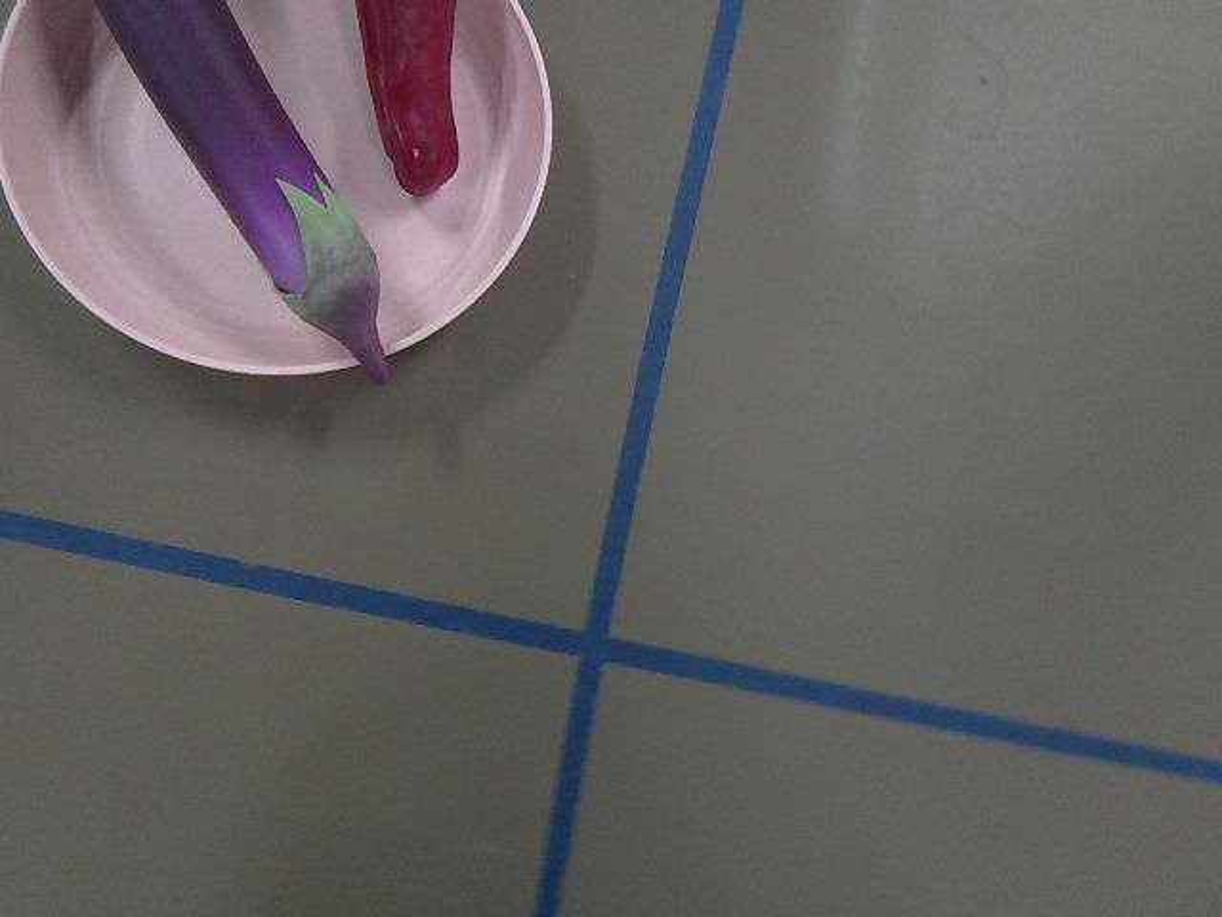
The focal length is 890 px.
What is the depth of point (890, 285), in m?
0.386
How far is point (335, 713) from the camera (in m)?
0.340
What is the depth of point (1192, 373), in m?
0.401
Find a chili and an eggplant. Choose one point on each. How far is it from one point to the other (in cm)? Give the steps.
Chili: pixel (405, 86), depth ~ 32.9 cm
Eggplant: pixel (220, 115), depth ~ 29.9 cm
Difference in the image plane ~ 6.0 cm
Depth difference = 32.9 - 29.9 = 3.0 cm
Distance = sqrt(difference in the image plane**2 + depth difference**2) = sqrt(6.0**2 + 3.0**2) = 6.7 cm
